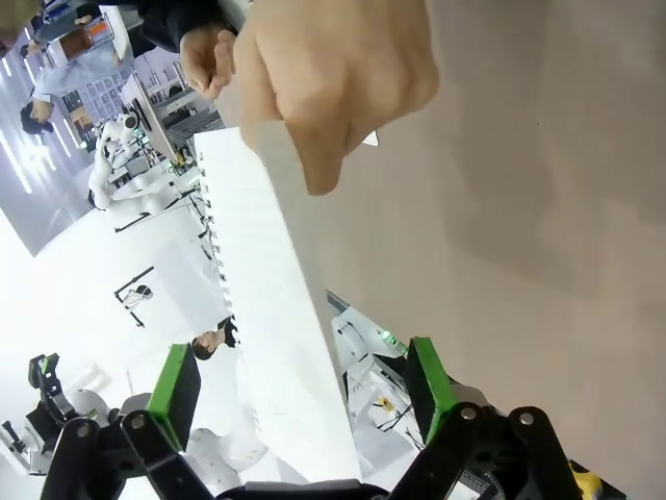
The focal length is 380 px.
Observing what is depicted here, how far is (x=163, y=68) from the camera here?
3.278 meters

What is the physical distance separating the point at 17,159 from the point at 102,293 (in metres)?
1.839

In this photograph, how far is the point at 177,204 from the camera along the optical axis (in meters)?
3.009

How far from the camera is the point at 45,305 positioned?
2.730 m

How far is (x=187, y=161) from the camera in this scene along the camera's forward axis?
2653mm

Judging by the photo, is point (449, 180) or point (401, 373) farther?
point (401, 373)

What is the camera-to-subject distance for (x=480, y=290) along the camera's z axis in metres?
0.350

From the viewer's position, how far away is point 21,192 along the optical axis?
288.2 cm

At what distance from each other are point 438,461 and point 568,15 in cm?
20.3

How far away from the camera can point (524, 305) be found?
30.1cm

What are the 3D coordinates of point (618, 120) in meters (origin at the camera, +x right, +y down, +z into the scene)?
(0.147, -0.071, 0.148)

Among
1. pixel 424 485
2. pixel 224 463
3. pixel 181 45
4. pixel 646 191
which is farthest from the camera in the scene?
pixel 224 463

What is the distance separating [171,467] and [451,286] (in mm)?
364

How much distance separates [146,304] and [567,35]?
3.366 m

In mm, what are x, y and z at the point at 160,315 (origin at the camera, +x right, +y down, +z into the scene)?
(-1510, 498, 2998)

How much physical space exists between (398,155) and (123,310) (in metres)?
3.267

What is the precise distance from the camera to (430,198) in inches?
13.43

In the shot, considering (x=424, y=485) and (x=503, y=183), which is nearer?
(x=424, y=485)

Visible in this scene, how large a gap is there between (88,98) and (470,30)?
13.757 ft

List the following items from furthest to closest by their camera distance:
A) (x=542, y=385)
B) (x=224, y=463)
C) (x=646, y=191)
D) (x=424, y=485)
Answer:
(x=224, y=463), (x=542, y=385), (x=646, y=191), (x=424, y=485)

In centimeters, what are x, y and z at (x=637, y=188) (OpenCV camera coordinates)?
(16.5, -3.8, 15.7)

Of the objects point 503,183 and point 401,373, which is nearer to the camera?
point 503,183

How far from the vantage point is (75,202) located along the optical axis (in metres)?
3.260
